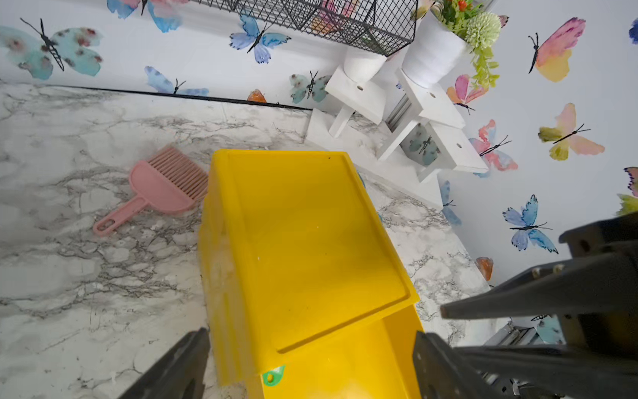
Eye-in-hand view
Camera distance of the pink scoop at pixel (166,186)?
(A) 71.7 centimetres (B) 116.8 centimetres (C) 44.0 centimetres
C
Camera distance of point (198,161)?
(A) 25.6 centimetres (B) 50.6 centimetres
B
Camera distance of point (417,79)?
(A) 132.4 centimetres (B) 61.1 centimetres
B
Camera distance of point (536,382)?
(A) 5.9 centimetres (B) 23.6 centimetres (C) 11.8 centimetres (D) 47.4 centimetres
C
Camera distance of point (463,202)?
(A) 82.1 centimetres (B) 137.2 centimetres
A
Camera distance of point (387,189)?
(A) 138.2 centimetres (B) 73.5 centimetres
B
